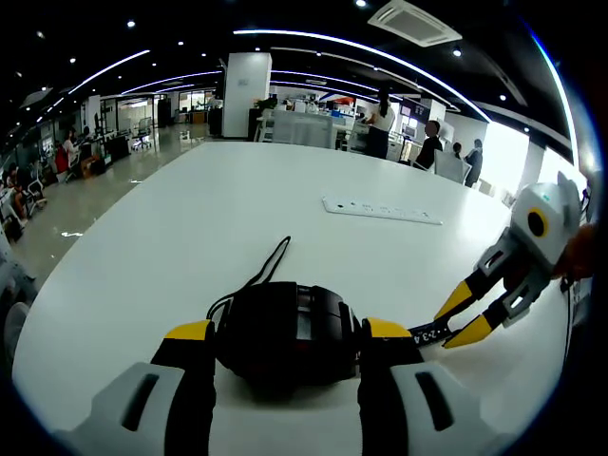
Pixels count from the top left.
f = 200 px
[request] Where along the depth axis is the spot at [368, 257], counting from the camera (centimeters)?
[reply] 26.0 cm, roughly.
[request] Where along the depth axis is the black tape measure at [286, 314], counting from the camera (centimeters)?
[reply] 8.8 cm, roughly.
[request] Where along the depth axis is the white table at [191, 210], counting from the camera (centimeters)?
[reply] 30.5 cm, roughly.
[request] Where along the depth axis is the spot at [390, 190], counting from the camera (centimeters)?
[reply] 51.2 cm, roughly.
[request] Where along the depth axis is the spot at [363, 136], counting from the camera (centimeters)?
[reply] 271.9 cm, roughly.
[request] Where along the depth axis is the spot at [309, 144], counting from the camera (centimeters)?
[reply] 141.0 cm, roughly.
